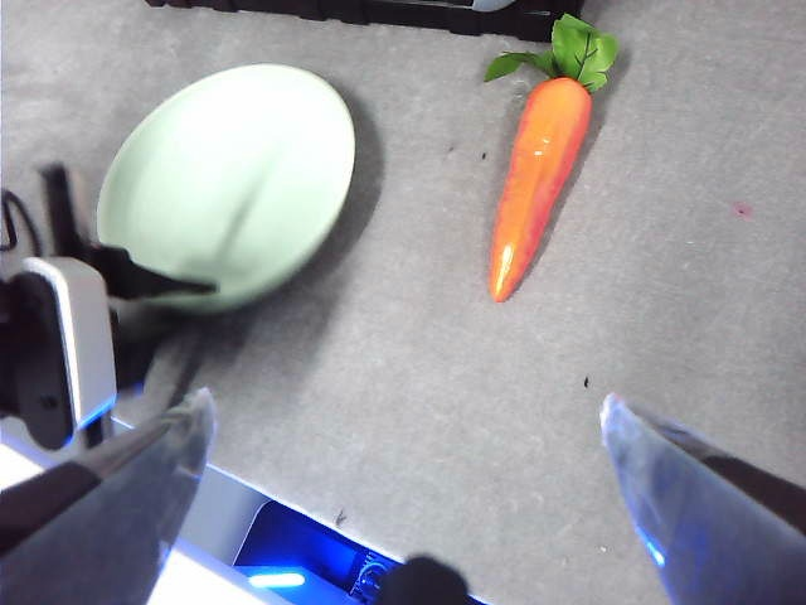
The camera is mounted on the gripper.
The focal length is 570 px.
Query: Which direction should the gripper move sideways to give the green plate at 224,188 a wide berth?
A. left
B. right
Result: B.
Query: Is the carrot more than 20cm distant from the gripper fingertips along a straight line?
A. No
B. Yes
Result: B.
